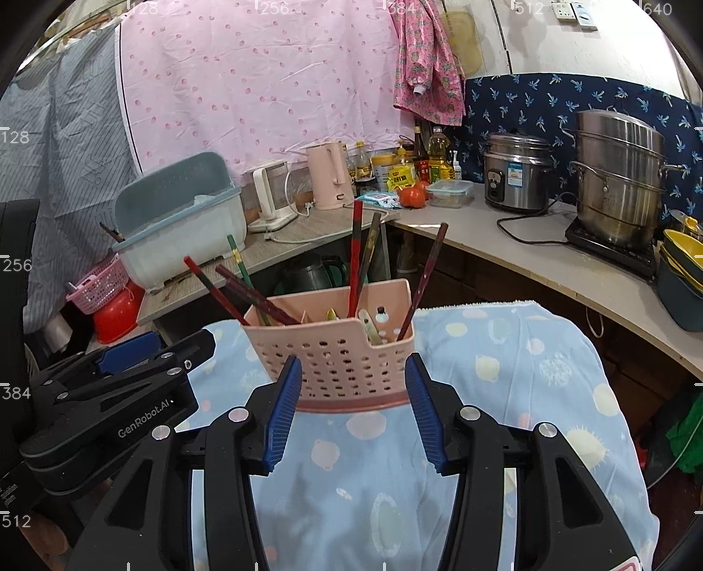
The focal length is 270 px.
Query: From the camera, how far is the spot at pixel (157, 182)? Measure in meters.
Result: 0.626 meters
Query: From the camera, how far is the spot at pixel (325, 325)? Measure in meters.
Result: 0.262 meters
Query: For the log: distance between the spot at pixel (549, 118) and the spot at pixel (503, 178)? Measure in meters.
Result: 0.386 meters
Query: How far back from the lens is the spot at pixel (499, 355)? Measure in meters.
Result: 0.334 meters
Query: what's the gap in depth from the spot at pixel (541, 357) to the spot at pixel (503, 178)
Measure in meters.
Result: 0.401 meters
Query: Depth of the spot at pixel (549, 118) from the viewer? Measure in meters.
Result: 0.648 meters
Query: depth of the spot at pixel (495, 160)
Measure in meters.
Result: 0.711 meters
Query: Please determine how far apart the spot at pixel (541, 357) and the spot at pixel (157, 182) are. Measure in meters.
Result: 1.025 meters
